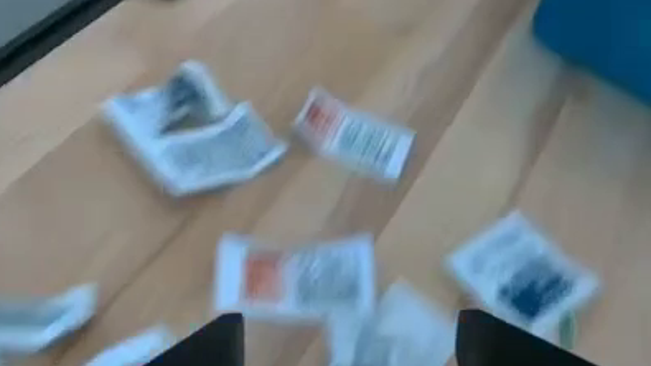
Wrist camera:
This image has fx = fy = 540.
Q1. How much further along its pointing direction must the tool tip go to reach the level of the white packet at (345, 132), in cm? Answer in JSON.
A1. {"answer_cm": 16.6}

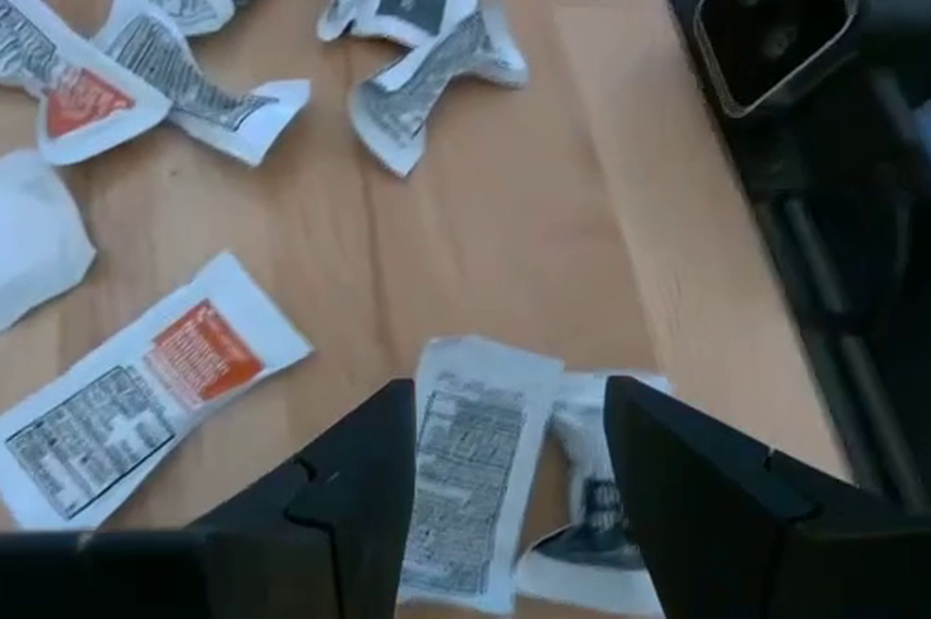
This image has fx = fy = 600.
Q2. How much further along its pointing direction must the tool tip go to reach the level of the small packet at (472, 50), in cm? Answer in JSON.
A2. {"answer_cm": 8.5}

